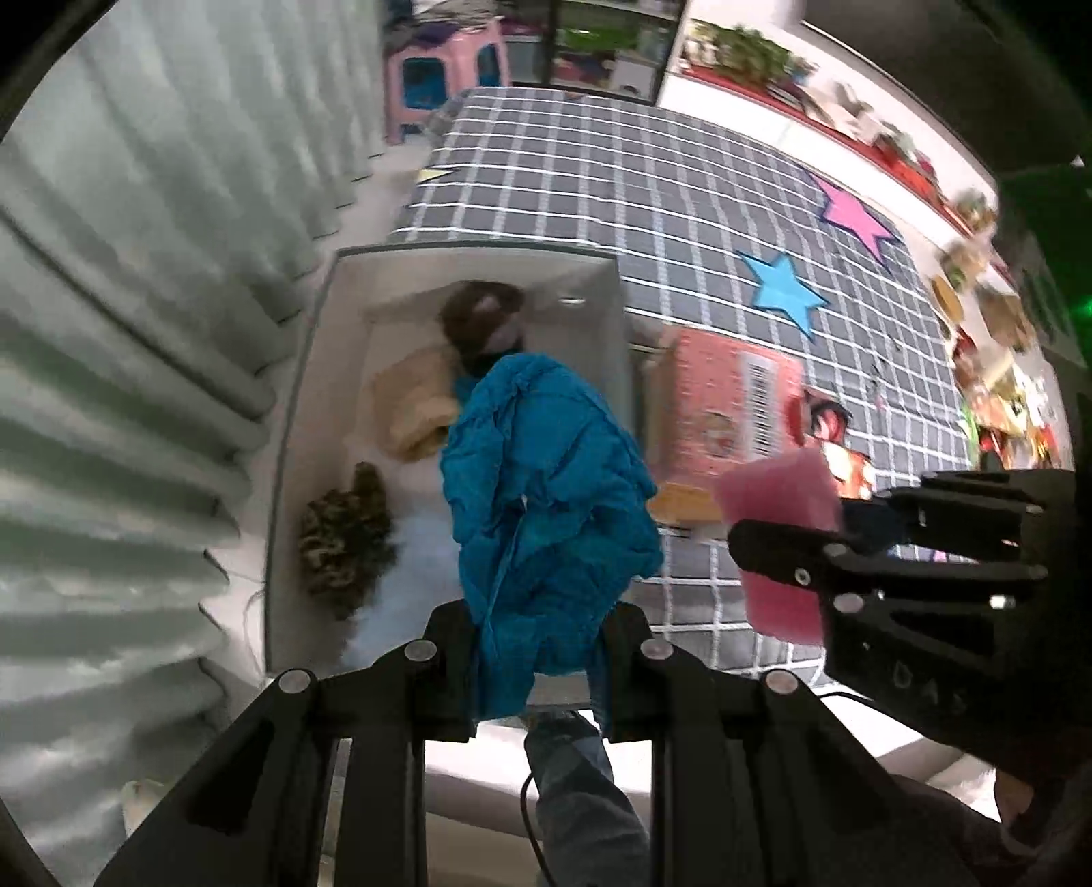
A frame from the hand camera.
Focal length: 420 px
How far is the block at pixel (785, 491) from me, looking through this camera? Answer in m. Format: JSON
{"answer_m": 0.120}
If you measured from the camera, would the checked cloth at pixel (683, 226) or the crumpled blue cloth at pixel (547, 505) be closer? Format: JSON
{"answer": "crumpled blue cloth"}
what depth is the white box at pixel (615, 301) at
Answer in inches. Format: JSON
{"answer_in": 10.5}
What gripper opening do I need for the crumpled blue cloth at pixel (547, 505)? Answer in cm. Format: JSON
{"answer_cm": 3.9}
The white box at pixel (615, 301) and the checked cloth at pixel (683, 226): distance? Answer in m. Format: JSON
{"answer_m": 0.229}
